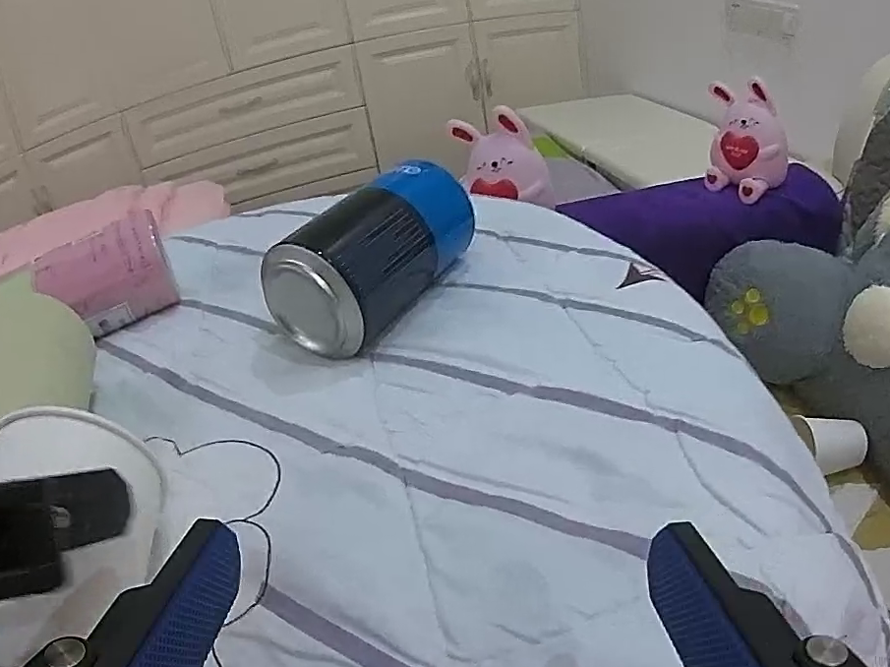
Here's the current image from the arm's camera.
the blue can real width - 6 cm
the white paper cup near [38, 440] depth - 16 cm
